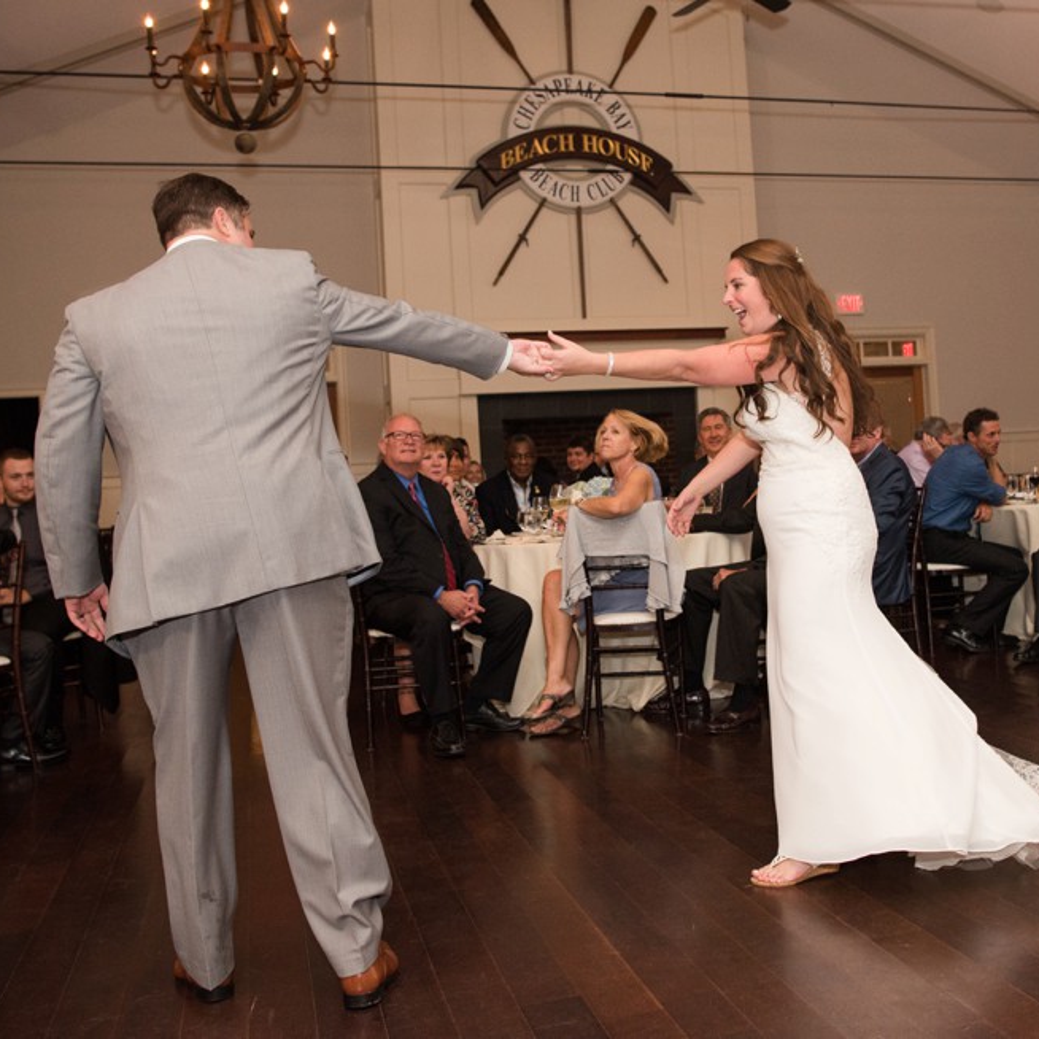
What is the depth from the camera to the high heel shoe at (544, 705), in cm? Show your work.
Opposite edges: (521, 720), (573, 690)
True size across the line of sight ≈ 24.6 cm
Size in pixels = √((573 - 521)² + (720 - 690)²) = 60 px
Focal length ≈ 1270 px
Depth = focal length × true size / size in pixels = 1270 × 24.6 / 60 = 520.7 cm
